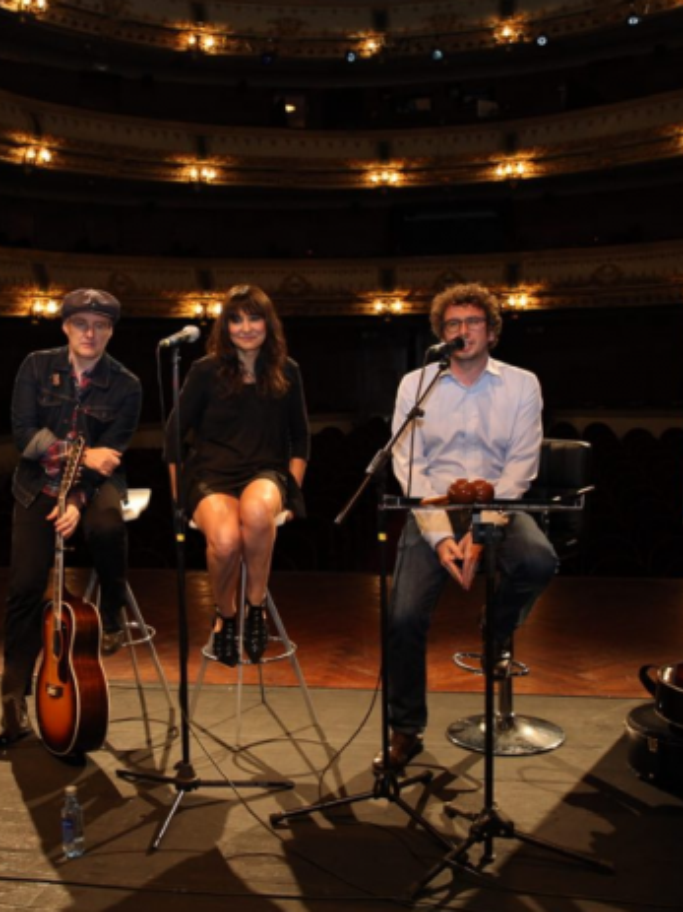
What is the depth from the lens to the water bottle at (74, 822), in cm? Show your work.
Edge pixels: (71, 784), (73, 859)
Physical size across the line of sight ≈ 20.7 cm
Size in pixels = √((73 - 71)² + (859 - 784)²) = 75 px
Focal length ≈ 980 px
Distance = focal length × physical size / size in pixels = 980 × 20.7 / 75 = 270.5 cm
